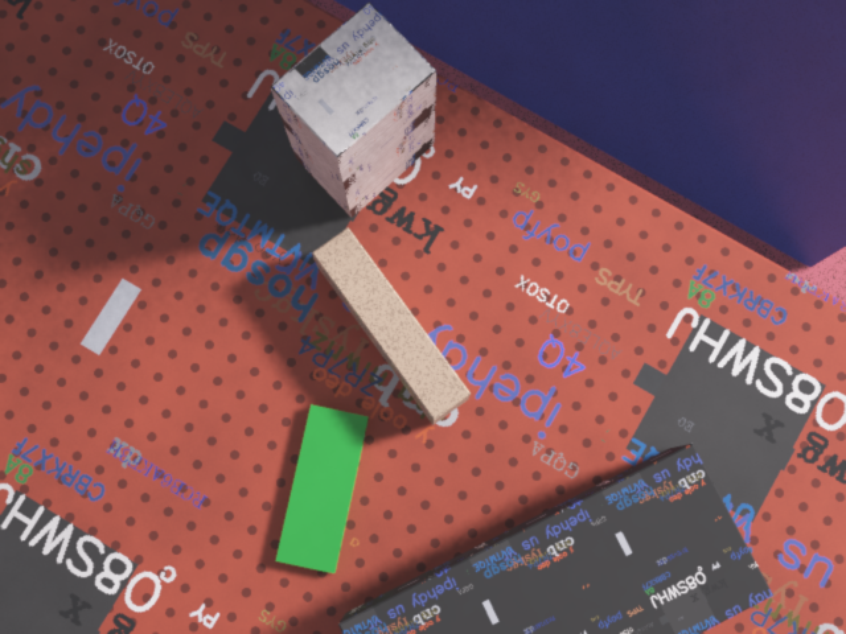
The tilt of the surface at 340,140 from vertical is 89°.
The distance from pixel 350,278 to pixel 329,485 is 0.11 meters.
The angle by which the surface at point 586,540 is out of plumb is 90°.
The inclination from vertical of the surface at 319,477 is 90°.
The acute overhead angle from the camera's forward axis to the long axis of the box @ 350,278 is 37°.
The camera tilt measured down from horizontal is 81°.
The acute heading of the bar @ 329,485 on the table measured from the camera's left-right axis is 78°.
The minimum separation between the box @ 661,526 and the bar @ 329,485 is 0.02 meters.
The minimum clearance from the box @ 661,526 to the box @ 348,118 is 0.18 meters.
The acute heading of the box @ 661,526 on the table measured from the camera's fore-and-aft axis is 63°.
